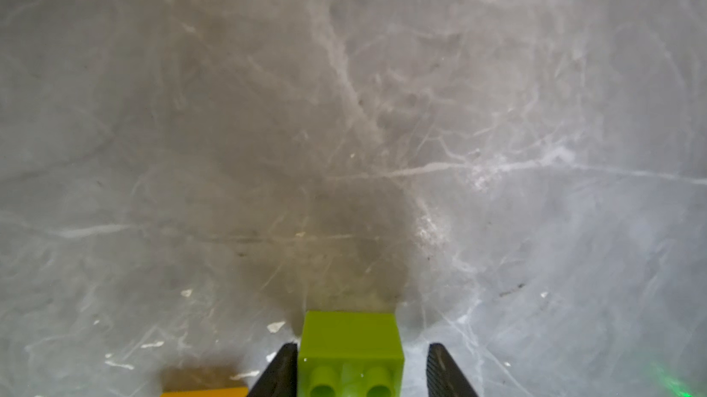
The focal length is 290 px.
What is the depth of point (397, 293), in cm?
10.6
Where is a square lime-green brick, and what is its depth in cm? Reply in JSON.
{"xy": [350, 356], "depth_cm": 8.5}
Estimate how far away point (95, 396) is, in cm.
11.0
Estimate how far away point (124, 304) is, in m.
0.101
